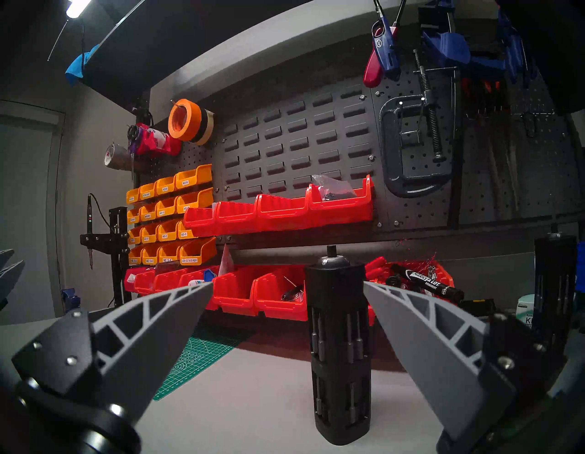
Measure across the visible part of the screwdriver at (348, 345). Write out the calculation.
Physical size ≈ 6.1 cm
Edges: (310, 347), (370, 344)
Size in pixels = √((370 − 310)² + (347 − 344)²) = 60 px
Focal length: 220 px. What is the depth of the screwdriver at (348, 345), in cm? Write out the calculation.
Distance = focal length × physical size / size in pixels = 220 × 6.1 / 60 = 22.4 cm
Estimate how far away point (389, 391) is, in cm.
27.6
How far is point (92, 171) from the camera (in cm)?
132.5
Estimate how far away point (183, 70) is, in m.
0.93
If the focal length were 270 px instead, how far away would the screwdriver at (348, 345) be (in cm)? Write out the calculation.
Distance = focal length × physical size / size in pixels = 270 × 6.1 / 60 = 27.4 cm
